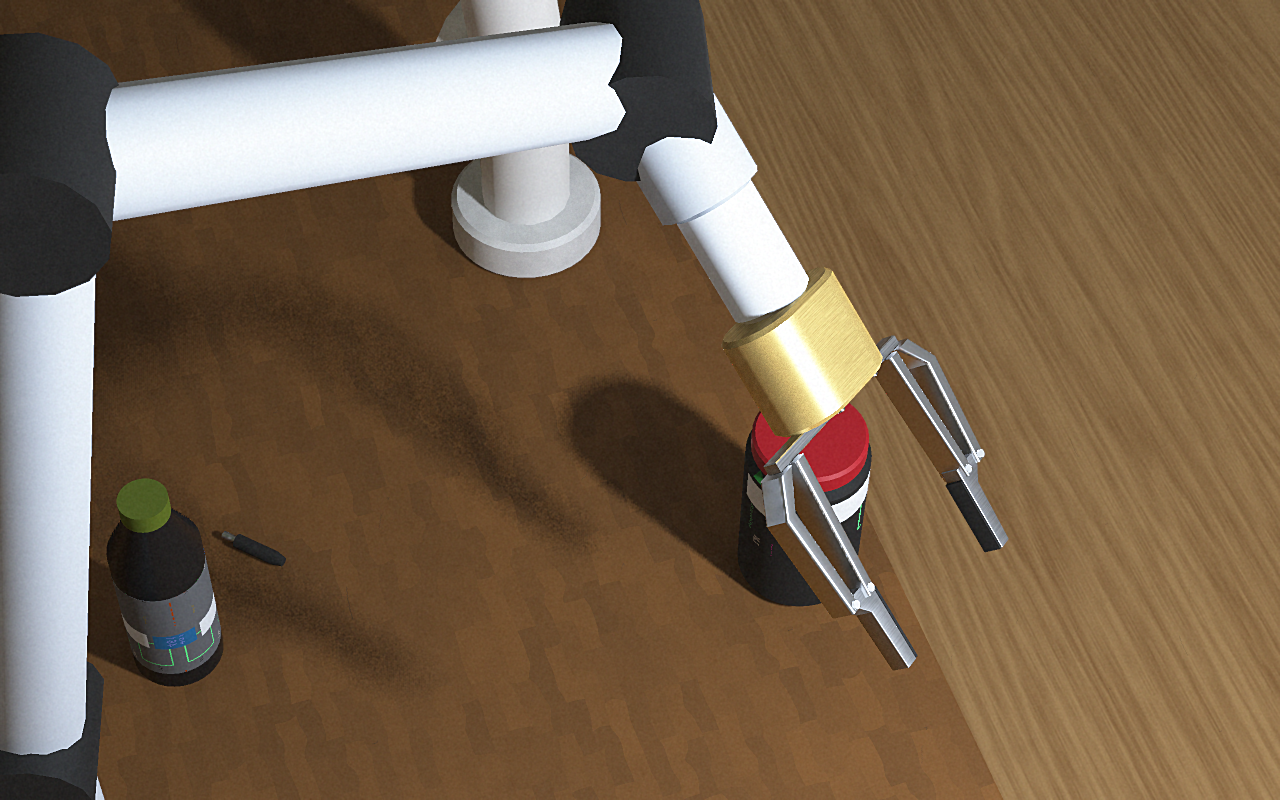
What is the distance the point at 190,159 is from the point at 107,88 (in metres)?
0.043

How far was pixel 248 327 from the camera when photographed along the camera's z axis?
1.736 m

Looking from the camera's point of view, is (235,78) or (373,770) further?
(373,770)

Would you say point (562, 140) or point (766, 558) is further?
point (766, 558)

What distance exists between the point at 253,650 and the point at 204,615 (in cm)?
6.4

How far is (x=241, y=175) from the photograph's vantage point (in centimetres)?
102.2

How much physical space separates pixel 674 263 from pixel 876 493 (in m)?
0.728

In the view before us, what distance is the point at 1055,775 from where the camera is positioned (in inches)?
88.62

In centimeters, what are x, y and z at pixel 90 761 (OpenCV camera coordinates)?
(-28.9, 19.0, 129.9)

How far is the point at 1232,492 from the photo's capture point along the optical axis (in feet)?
8.056

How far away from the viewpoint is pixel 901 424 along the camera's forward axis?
250.4 cm

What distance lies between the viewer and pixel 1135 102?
2.800m

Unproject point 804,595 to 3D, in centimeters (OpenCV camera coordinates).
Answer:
(10.5, 12.5, 157.7)

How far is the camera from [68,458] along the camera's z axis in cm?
109.5

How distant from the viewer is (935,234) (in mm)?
2669

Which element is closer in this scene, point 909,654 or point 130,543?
point 909,654

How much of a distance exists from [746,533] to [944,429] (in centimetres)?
30.0
